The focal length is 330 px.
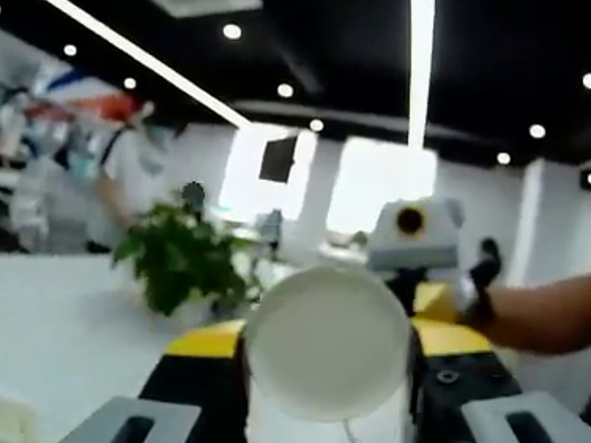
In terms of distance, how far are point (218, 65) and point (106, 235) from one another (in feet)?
11.87

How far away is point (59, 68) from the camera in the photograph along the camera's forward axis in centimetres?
392.7

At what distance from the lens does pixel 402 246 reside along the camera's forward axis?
26.1cm

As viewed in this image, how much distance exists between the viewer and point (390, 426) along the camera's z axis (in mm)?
543

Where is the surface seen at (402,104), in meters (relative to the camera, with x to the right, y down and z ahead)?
(1.404, -1.515, 4.067)

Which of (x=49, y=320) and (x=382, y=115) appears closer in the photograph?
(x=49, y=320)

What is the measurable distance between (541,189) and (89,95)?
7387 millimetres

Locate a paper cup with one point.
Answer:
(327, 342)

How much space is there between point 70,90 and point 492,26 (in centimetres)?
571.5

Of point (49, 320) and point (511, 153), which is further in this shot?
point (511, 153)

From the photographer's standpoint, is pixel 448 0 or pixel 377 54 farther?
pixel 377 54

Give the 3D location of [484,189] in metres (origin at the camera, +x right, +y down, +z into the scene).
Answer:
(3.149, -0.463, 4.974)

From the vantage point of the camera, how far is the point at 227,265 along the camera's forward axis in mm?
805

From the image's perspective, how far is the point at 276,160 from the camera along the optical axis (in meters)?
2.29

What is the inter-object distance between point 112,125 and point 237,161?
2.52 m

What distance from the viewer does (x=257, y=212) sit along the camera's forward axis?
20.341ft

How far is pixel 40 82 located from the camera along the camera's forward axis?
144.55 inches

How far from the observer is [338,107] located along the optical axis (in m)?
4.72
